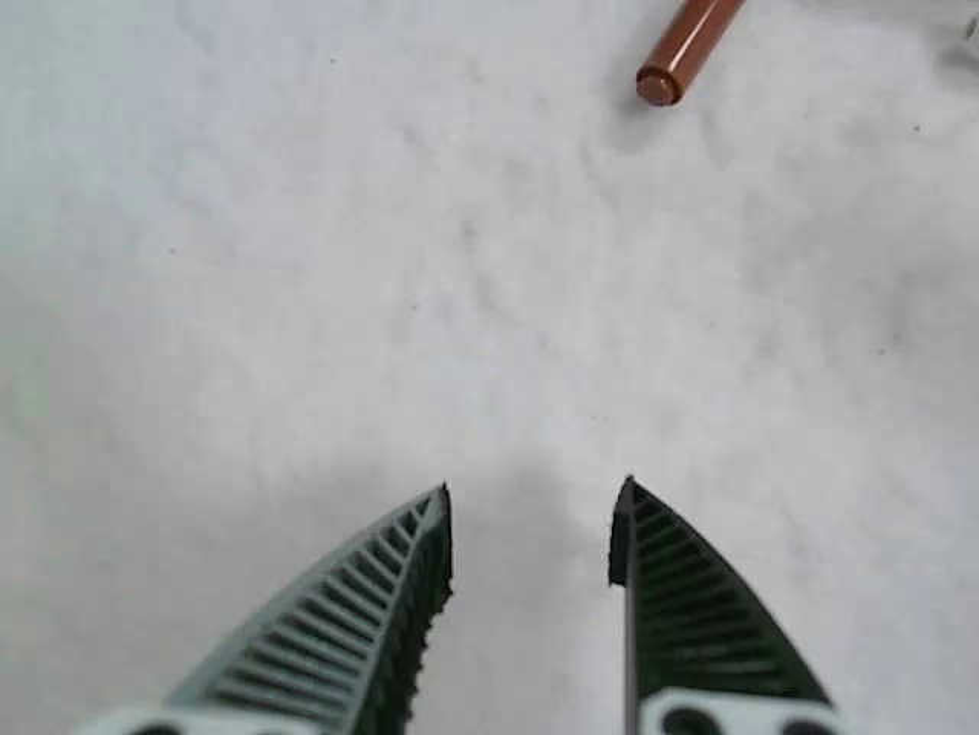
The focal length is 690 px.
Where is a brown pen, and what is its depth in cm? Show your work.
Location: (686, 45)
Opposite edges: (664, 31), (706, 59)
Apparent size = √((706 - 664)² + (59 - 31)²) = 50 px
Real size ≈ 1.1 cm
Depth = focal length · real size / apparent size = 690 · 1.1 / 50 = 15.2 cm
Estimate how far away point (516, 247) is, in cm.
15.7
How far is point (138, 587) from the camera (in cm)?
14.5
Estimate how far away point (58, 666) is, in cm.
14.2
